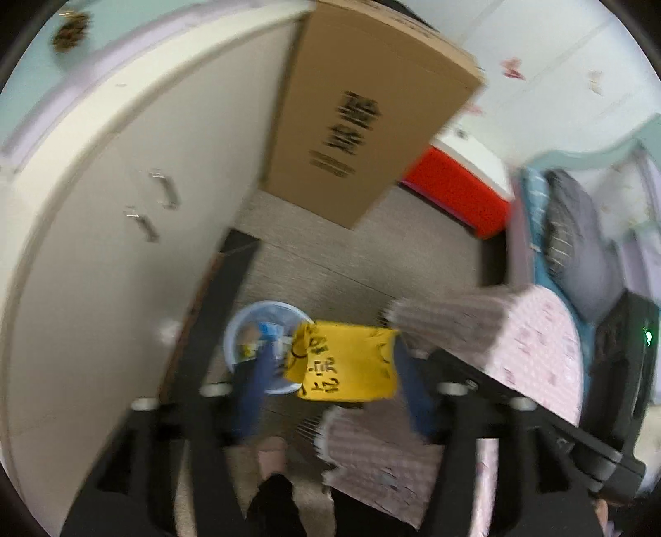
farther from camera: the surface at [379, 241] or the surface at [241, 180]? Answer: the surface at [379, 241]
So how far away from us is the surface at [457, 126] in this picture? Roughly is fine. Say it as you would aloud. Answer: one hundred seven centimetres
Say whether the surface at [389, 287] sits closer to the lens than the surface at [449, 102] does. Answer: no
